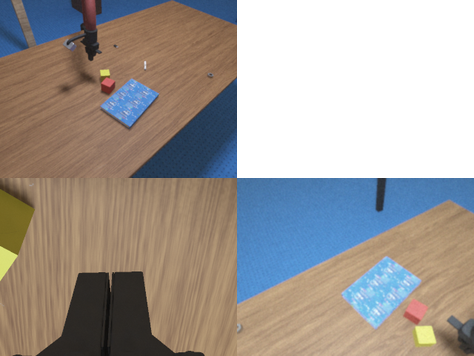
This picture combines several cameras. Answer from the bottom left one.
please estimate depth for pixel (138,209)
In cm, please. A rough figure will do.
22
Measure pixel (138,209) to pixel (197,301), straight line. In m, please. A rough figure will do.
0.08
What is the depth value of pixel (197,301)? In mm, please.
258
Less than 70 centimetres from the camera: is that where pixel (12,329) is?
Yes
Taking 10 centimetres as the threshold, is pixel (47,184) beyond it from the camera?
Yes
